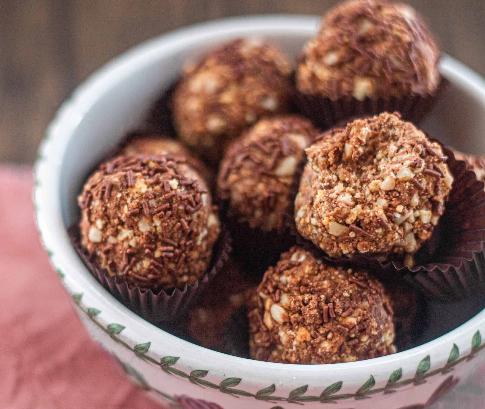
Operator: The chocolate truffle at [372, 189] — how wide is it in reality? Reply in plain English.
Robot: About 34 millimetres across.
Operator: need width of the truffle coated in sprinkles at [149, 221]
Reply in plain English.
Robot: Just about 36 millimetres.
Operator: Find the distance between the brown paper cupcake liner at [163, 298] and the camera. Reply in plain English.
Robot: It's roughly 194 millimetres from the lens.
